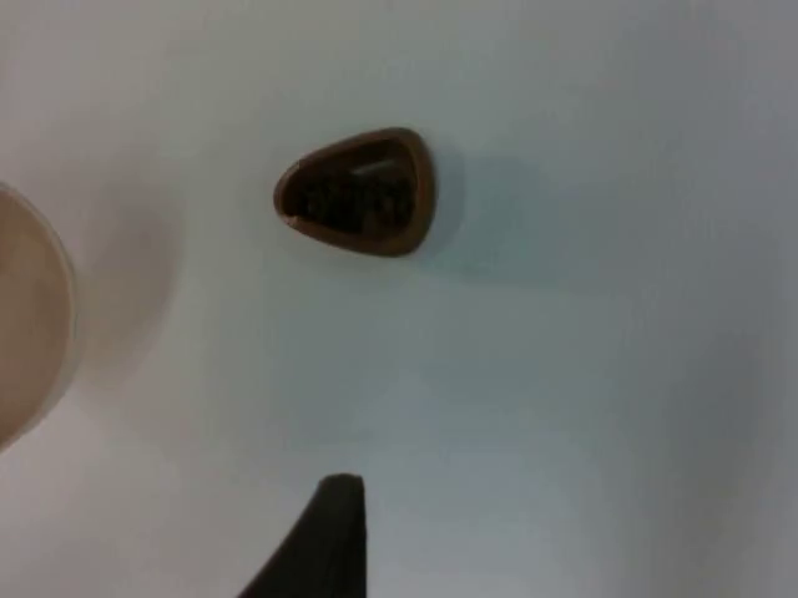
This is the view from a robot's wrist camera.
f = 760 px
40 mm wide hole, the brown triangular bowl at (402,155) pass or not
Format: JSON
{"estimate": false}
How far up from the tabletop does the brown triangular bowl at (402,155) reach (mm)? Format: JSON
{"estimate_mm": 31}
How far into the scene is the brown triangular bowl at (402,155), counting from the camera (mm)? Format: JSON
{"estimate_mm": 420}
